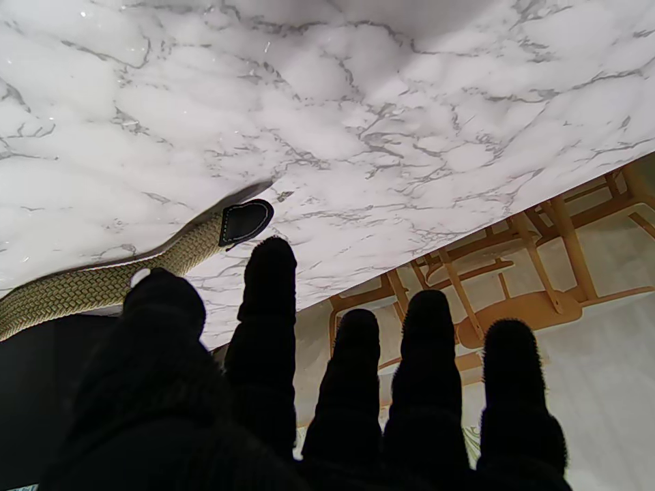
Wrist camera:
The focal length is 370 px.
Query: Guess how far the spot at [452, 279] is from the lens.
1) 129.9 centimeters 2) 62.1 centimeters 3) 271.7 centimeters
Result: 2
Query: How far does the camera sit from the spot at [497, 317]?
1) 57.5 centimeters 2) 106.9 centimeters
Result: 1
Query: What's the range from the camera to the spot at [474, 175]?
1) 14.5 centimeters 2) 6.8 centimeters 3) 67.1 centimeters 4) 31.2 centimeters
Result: 4
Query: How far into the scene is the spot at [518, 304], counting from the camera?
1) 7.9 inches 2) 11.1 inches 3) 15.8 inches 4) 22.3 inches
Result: 4
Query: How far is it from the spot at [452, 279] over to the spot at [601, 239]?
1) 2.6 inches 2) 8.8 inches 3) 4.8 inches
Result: 2
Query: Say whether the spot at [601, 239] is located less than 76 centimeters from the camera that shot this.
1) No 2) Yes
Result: 2
